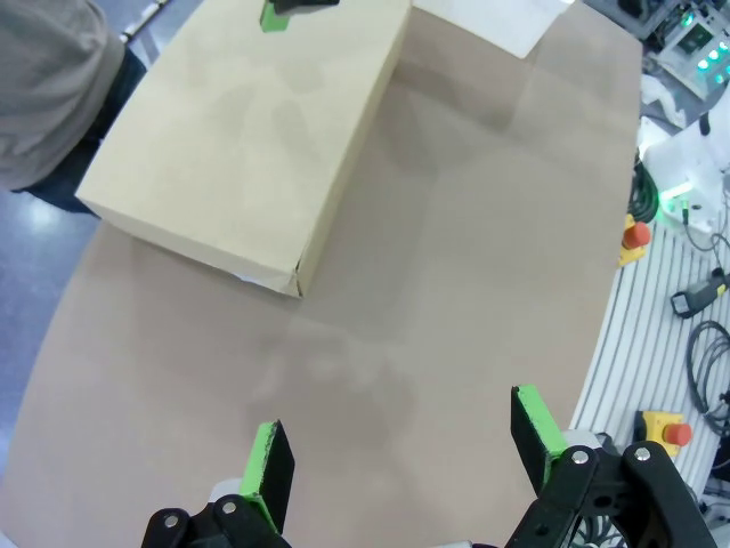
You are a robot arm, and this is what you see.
So how far away from us is the spot at column 637, row 383 in this picture?
A. 59.7 cm B. 171.1 cm C. 289.5 cm D. 101.1 cm
Answer: A. 59.7 cm
How far are the spot at column 446, row 41 and the spot at column 209, row 73 from each other?
A. 35.3 cm B. 17.3 cm
Answer: A. 35.3 cm
the camera and the spot at column 164, row 263 more than 20 cm apart?
A. No B. Yes
Answer: B. Yes
What is the true 3D distance from the spot at column 465, row 227 to the spot at column 721, row 178?
A. 54.4 cm B. 83.2 cm
Answer: A. 54.4 cm
Distance from the spot at column 164, row 263 to the spot at column 637, row 383?
A. 73.4 cm B. 42.6 cm
Answer: A. 73.4 cm
Find the depth of the spot at column 721, row 178.
A. 27.3 cm B. 13.9 cm C. 7.1 cm D. 53.5 cm
Answer: D. 53.5 cm
